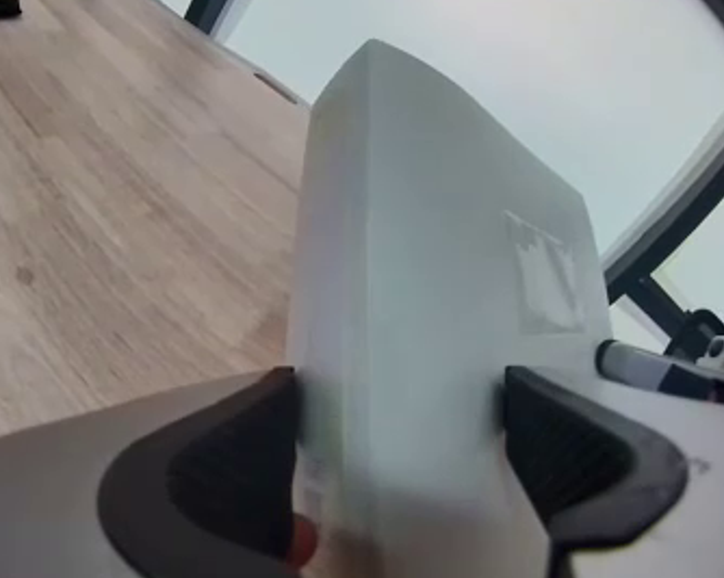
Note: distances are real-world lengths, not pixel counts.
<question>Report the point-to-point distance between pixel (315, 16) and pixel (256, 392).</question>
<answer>~44.5 in</answer>
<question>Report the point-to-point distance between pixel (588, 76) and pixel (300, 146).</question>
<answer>~33.5 in</answer>
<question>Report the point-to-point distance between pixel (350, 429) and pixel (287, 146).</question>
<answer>~18.7 in</answer>
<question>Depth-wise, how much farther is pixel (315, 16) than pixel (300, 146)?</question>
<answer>Pixel (315, 16) sits 11.9 in further back.</answer>
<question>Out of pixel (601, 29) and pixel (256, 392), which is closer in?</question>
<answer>Pixel (256, 392).</answer>
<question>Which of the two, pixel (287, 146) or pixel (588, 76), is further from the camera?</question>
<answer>Pixel (588, 76) is farther.</answer>
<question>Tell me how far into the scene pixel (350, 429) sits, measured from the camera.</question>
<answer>Looks like 3.1 in.</answer>
